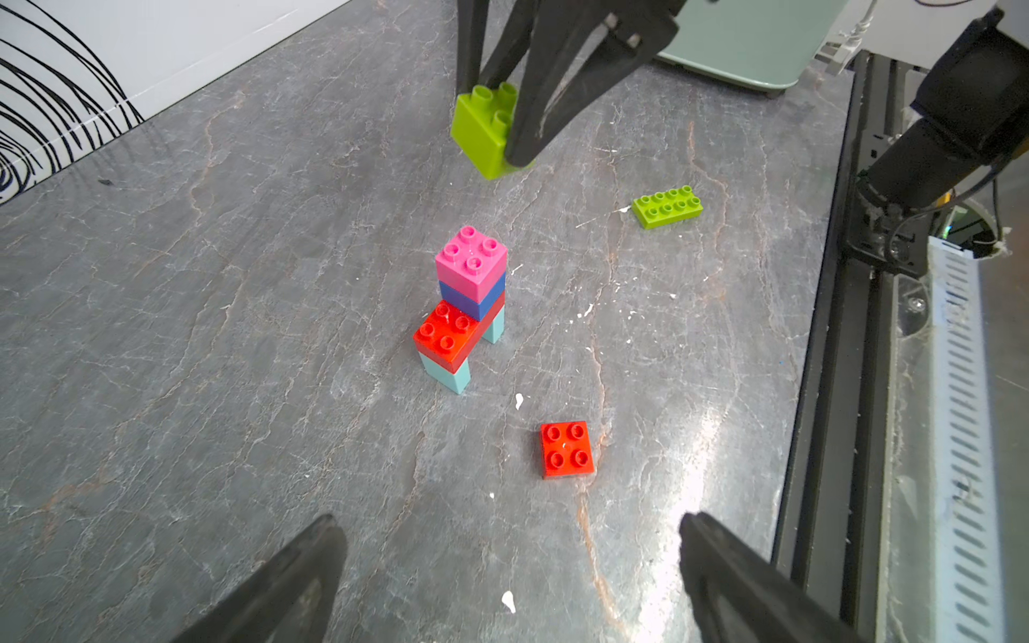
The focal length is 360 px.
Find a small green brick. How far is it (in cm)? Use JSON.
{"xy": [662, 208], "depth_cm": 35.5}
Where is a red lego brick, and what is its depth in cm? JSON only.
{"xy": [566, 436], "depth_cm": 24.3}
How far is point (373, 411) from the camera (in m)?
0.266
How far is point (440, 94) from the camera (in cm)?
44.9
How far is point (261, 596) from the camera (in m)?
0.066
